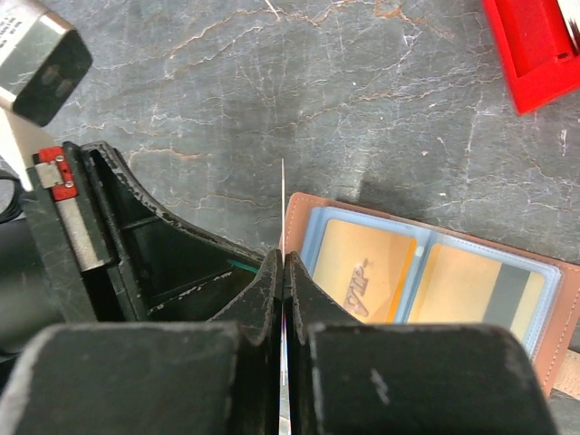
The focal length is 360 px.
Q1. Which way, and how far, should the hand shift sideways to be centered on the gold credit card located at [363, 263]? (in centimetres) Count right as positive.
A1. +4.7

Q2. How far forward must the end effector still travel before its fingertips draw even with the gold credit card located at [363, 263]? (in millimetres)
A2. 31

